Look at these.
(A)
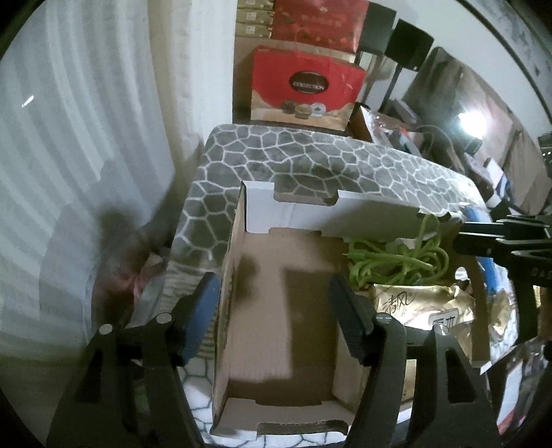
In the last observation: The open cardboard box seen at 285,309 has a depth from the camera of 6.9 inches.
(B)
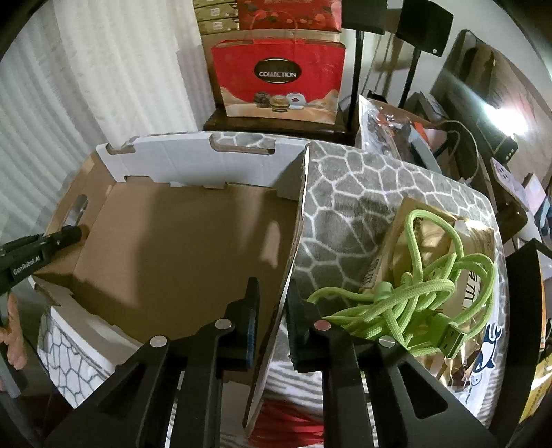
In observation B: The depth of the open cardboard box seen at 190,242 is 7.0 inches.
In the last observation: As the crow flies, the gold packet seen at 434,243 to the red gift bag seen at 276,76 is 20.2 inches.
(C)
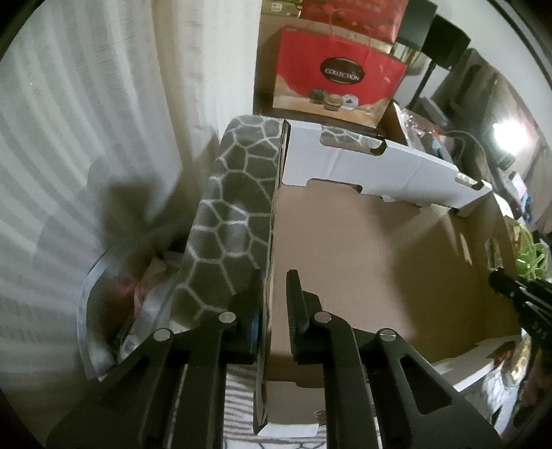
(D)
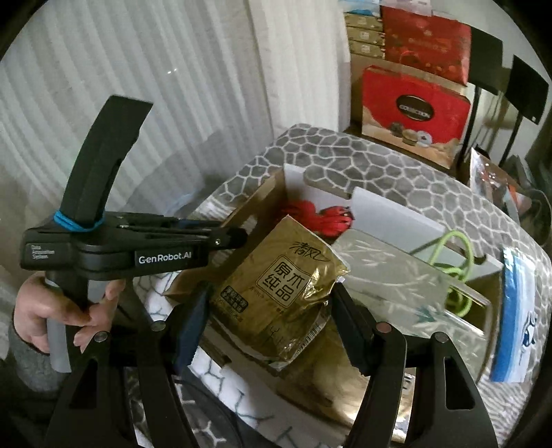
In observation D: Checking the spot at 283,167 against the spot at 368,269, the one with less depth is the spot at 368,269.
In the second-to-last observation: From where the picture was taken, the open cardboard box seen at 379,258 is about 6.4 inches away.
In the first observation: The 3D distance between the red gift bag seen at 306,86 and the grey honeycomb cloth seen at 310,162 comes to 15.6 inches.
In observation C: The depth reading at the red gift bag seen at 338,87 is 17.8 inches.
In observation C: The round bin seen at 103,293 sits 11.2 inches from the camera.
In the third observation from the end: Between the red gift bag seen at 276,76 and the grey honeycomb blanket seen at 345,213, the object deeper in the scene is the red gift bag.
